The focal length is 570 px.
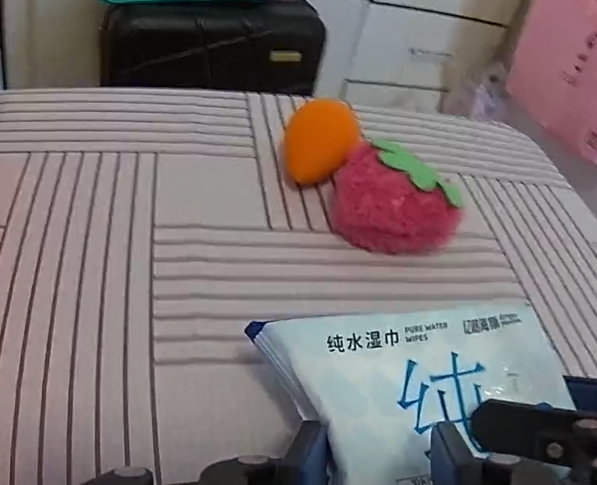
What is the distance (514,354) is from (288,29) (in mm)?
754

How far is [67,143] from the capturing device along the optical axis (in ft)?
0.96

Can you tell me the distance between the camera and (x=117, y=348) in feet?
0.66

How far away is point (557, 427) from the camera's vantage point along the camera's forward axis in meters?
0.14

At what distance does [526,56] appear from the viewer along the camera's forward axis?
965mm

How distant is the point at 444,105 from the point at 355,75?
0.23m

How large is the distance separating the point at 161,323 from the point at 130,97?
17.8cm

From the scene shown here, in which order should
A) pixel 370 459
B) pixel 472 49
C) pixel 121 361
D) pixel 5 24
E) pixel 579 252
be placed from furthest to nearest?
pixel 472 49, pixel 5 24, pixel 579 252, pixel 121 361, pixel 370 459

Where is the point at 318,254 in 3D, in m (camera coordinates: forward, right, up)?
(0.261, 0.009, -0.005)

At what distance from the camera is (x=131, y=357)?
0.20 m

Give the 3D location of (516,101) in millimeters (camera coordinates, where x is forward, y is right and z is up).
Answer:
(1061, 428, 293)

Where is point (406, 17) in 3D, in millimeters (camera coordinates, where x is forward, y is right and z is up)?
(1090, 209, 469)

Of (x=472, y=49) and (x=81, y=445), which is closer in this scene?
(x=81, y=445)

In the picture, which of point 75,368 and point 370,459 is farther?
point 75,368

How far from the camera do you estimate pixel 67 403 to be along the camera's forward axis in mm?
180

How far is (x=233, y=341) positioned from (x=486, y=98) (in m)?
1.08

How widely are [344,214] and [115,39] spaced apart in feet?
2.15

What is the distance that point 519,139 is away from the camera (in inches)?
16.09

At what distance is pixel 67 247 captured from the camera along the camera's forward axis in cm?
23.4

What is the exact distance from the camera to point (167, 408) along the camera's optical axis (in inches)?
7.38

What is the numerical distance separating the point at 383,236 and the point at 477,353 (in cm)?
8.8

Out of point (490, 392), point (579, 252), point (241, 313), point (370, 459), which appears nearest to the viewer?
point (370, 459)

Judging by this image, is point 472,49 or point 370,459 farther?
point 472,49
